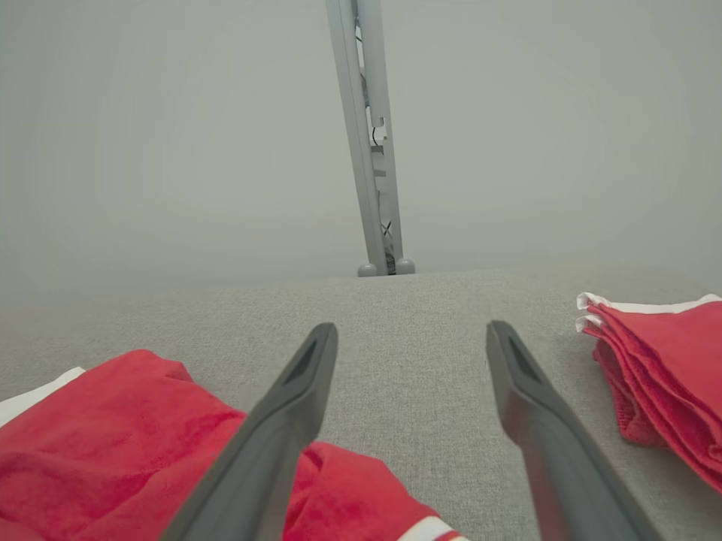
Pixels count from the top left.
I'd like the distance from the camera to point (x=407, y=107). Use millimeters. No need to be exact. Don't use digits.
six hundred twenty-three millimetres
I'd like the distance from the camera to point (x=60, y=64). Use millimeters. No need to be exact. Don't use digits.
six hundred forty-five millimetres
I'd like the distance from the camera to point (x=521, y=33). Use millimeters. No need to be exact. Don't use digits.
five hundred fifty millimetres
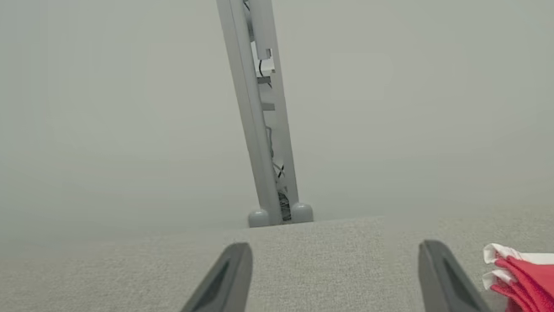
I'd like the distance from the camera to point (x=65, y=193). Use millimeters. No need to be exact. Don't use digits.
seven hundred fifty-one millimetres
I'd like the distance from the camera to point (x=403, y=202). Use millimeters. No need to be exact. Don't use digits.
seven hundred twenty-eight millimetres
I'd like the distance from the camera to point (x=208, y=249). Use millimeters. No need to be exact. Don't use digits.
four hundred ten millimetres
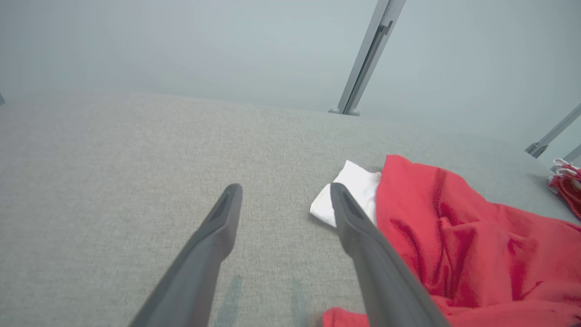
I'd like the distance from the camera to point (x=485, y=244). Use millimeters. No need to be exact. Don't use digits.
one hundred seventy-two millimetres
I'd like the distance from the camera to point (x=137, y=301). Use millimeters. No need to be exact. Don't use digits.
one hundred fifty millimetres
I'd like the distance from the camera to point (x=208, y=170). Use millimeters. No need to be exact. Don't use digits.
two hundred forty-five millimetres
